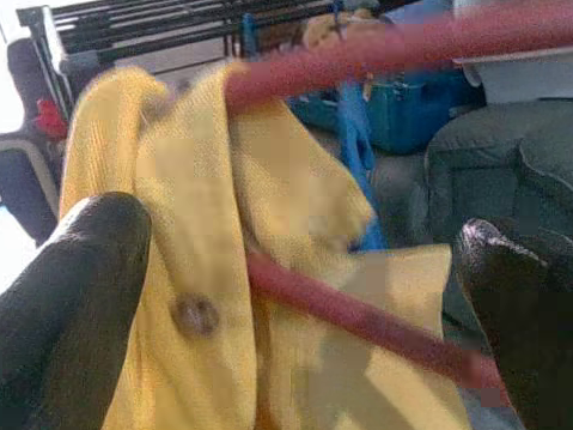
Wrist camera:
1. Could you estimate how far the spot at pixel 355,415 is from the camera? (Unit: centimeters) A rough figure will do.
13 centimeters
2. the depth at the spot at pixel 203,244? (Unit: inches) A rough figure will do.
4 inches
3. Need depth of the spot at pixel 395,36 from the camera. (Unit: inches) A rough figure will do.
3 inches
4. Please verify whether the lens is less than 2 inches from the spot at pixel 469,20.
No
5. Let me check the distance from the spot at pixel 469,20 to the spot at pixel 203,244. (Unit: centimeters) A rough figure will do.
6 centimeters
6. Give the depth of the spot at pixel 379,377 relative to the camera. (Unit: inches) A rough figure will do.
5 inches
